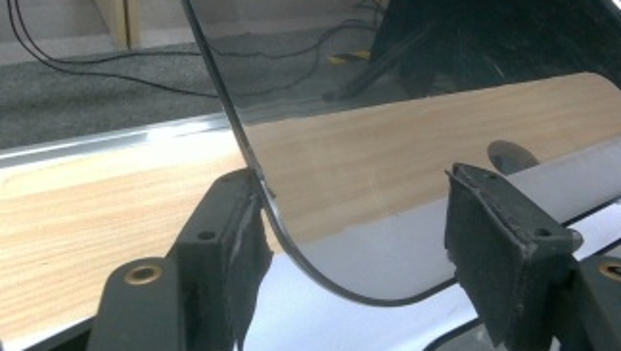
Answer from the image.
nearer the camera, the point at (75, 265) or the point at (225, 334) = point at (225, 334)
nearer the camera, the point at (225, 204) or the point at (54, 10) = point at (225, 204)
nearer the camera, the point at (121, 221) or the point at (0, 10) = point at (121, 221)
